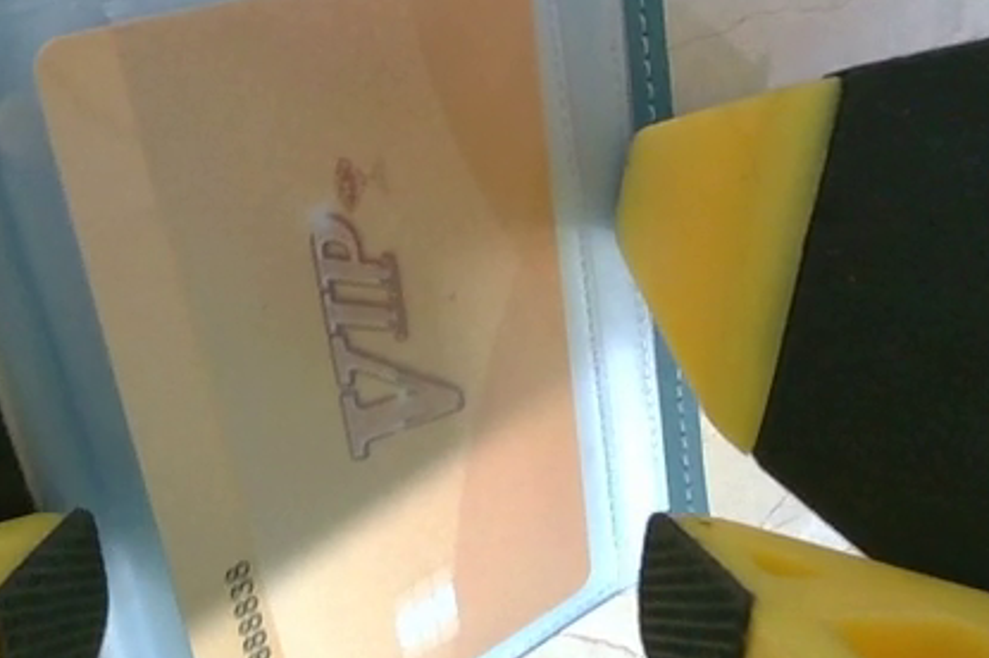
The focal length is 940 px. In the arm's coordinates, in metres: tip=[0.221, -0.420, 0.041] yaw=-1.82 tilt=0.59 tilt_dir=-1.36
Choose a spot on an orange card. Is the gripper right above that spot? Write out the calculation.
Orange card: at (330, 351)
Going straight down, the gripper lands at: (313, 510)
Gap right in the picture: about 0.003 m
Gap up in the picture: about 0.018 m
Picture right, in the arm's axes = (cos(yaw), sin(yaw)) = (cos(-1.82), sin(-1.82)) = (-0.247, -0.969)
Picture up, in the arm's axes = (-sin(yaw), cos(yaw)) = (0.969, -0.247)
Move = gap right * picture right + gap up * picture up = 0.003 * (-0.247, -0.969) + 0.018 * (0.969, -0.247) = (0.017, -0.007) m
Target = tip + move = (0.221, -0.420) + (0.017, -0.007) = (0.238, -0.427) m
Length of the move = sqrt(0.017^2 + (-0.007)^2) = 0.018 m
Lined up (within 0.02 m)? 0.018 < 0.02, so yes
